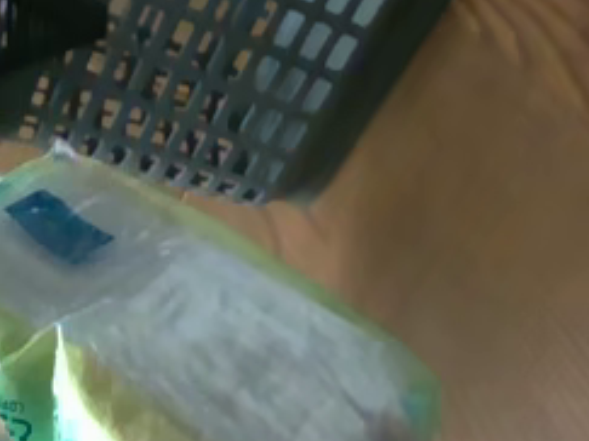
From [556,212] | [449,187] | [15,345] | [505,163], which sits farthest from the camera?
[449,187]

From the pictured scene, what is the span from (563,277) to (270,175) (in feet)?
0.96

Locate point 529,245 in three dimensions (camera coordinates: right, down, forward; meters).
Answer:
(0.115, 0.013, 0.407)

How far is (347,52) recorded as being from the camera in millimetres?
577

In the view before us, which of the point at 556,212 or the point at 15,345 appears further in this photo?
the point at 556,212

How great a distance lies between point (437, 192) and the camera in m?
0.50

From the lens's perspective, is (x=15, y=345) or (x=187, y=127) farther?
(x=187, y=127)

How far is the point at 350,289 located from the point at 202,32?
203 millimetres

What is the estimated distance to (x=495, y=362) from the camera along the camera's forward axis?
1.298 feet

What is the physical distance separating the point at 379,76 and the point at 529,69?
0.509ft

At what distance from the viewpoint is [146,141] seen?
581 millimetres

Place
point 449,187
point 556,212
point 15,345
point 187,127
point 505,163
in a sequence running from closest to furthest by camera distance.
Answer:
1. point 15,345
2. point 556,212
3. point 505,163
4. point 449,187
5. point 187,127

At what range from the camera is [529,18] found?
482mm

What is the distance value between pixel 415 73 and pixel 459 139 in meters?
0.10

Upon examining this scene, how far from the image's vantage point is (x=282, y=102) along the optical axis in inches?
23.06

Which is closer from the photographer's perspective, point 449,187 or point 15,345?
point 15,345

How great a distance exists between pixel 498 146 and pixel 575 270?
11.1 centimetres

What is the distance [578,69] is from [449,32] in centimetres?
15.1

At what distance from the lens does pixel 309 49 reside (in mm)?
567

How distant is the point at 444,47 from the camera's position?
0.56 m

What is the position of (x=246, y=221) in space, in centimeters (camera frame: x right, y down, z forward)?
(-5.1, 0.2, 79.7)

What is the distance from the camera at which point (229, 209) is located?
0.86m

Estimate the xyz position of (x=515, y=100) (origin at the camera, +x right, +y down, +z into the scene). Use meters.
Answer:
(0.122, -0.067, 0.466)
